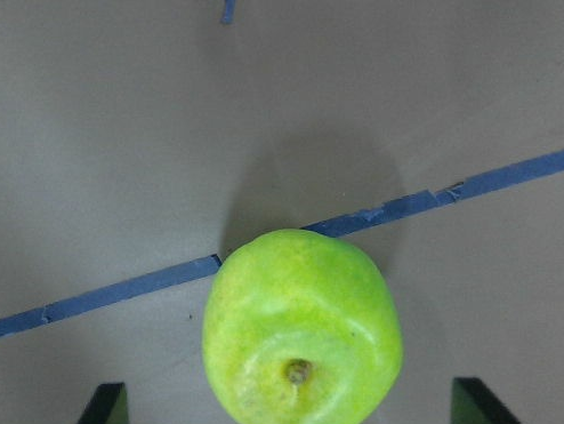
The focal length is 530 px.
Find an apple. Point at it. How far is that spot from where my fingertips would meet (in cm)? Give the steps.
Where the fingertips would meet: at (285, 392), depth ≈ 16.0 cm
Apple: at (301, 337), depth ≈ 18.4 cm
Forward = object depth - fingertip depth = 18.4 - 16.0 = 2.4 cm
Right of the fingertips ≈ 0.7 cm
Down from the fingertips ≈ -1.0 cm
Total distance = sqrt(forward^2 + right^2 + down^2) = sqrt(2.4^2 + 0.7^2 + (-1.0)^2) = 2.7 cm
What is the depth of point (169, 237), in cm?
24.3
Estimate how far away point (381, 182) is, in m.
0.231
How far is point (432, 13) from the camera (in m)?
0.205
